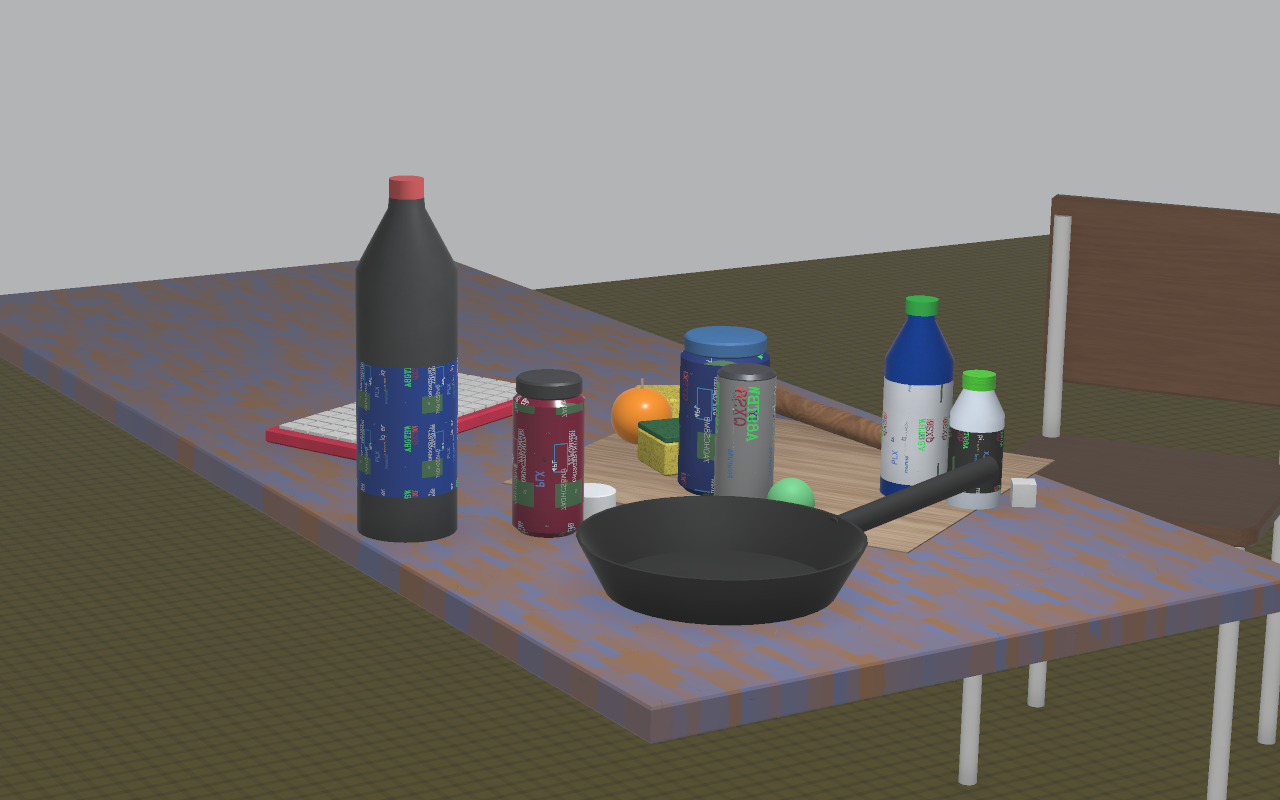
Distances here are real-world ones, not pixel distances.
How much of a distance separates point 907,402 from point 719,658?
487mm

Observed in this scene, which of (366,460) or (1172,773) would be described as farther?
(1172,773)

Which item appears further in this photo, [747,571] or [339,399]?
[339,399]

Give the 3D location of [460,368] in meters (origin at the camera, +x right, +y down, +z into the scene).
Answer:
(-0.196, -0.034, 3.028)

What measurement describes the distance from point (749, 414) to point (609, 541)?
0.656 feet

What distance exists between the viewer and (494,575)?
2.31 m

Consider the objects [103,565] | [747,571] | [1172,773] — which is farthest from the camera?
[103,565]

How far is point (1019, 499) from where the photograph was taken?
99.87 inches

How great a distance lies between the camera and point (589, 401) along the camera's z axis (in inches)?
113.97

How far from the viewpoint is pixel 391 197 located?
2358mm

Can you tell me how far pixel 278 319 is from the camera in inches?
127.99

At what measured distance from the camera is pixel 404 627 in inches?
193.10

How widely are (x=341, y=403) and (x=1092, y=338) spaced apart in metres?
1.85

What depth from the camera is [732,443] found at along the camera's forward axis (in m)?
2.46

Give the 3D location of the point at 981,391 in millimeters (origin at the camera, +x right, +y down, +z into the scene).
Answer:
(309, -8, 2508)

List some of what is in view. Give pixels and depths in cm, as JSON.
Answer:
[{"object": "pan", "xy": [744, 550], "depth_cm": 237.5}, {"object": "bottle", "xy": [406, 375], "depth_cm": 236.0}]

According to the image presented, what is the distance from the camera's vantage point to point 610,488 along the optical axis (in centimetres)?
247.8

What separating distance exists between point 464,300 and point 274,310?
0.768ft
